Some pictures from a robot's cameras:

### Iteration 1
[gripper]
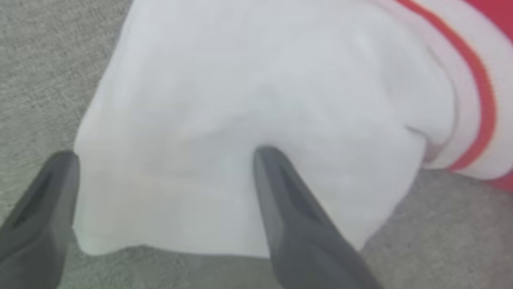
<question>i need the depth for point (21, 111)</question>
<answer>11.9 cm.</answer>
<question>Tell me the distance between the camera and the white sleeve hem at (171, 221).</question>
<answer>11.9 cm.</answer>
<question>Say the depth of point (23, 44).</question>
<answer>12.1 cm.</answer>

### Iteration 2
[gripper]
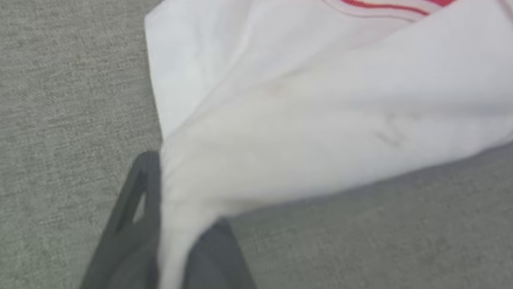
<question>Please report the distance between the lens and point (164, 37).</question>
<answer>14.6 cm.</answer>
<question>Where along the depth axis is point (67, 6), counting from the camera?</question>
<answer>15.1 cm.</answer>

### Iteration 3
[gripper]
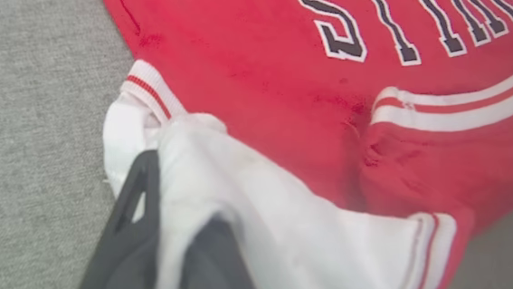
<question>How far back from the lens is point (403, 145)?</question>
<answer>19.7 cm.</answer>
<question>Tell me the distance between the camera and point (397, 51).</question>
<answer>23.2 cm.</answer>
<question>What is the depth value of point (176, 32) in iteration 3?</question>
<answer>19.2 cm.</answer>
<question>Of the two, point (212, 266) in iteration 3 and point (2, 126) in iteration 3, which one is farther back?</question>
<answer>Point (2, 126) in iteration 3.</answer>
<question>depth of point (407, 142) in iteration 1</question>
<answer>12.0 cm.</answer>
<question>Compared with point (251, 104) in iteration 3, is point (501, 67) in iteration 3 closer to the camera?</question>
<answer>No.</answer>
